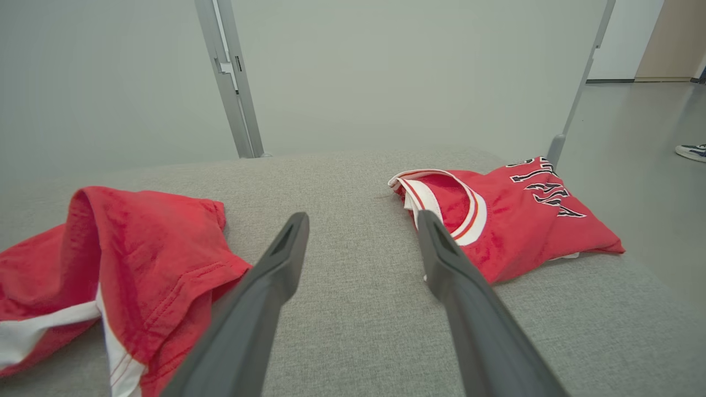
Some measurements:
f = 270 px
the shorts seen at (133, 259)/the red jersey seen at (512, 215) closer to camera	the shorts
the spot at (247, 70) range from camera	694 millimetres
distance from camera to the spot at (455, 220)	264 millimetres
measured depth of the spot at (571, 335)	197 millimetres
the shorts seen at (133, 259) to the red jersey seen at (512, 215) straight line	307 millimetres
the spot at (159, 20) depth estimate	604 millimetres
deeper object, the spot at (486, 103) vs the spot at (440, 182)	the spot at (486, 103)
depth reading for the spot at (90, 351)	192 millimetres
